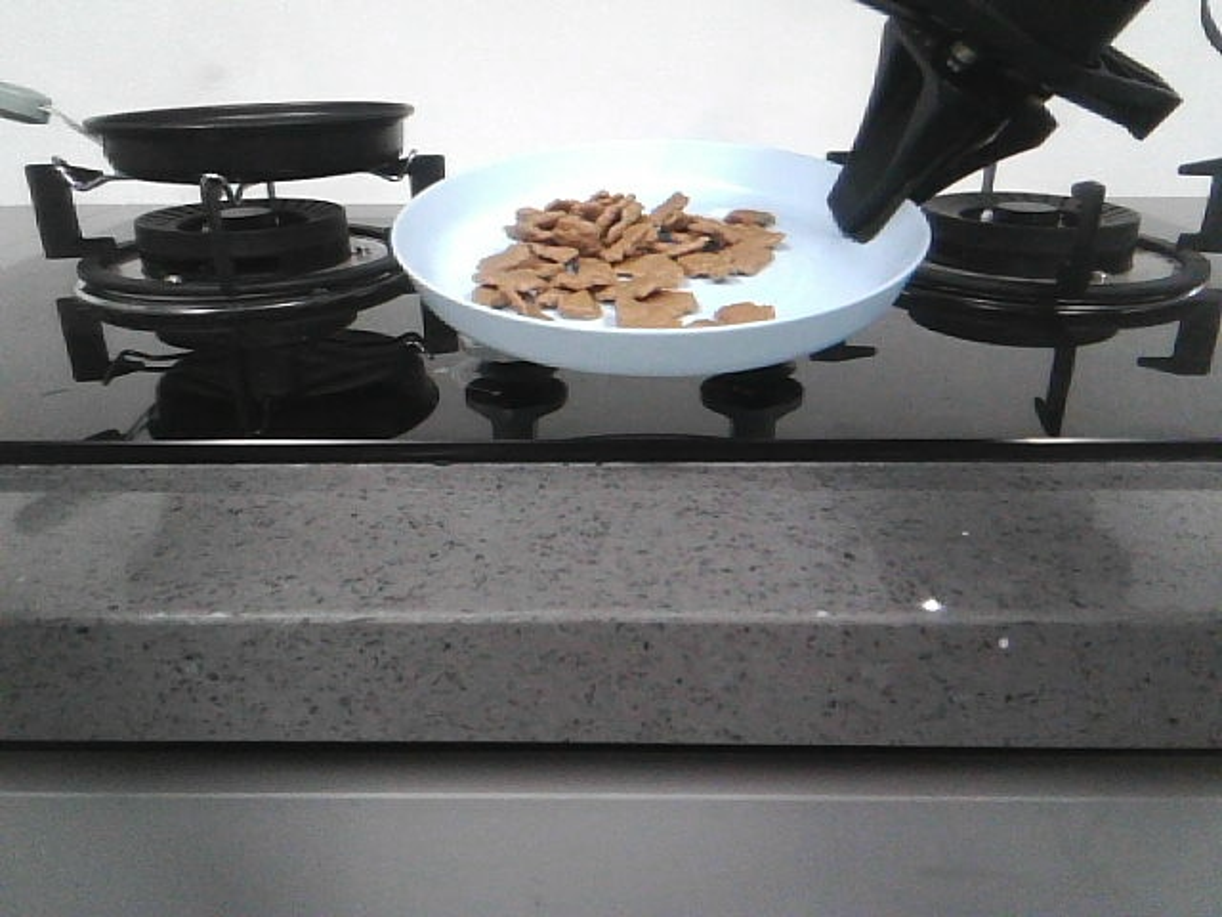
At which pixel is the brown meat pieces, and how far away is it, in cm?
(625, 258), 32.8 cm
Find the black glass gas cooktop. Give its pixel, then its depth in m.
(195, 327), 0.453 m
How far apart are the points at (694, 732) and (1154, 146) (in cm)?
74.3
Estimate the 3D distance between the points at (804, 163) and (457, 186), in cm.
14.2
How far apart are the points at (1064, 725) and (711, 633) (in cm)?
9.6
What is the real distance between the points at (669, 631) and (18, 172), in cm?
81.1
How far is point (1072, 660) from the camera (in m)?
0.236
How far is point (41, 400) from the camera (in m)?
0.869
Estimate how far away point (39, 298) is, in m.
0.832
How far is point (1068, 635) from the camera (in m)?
0.232
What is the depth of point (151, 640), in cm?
23.8
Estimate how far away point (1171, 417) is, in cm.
84.6
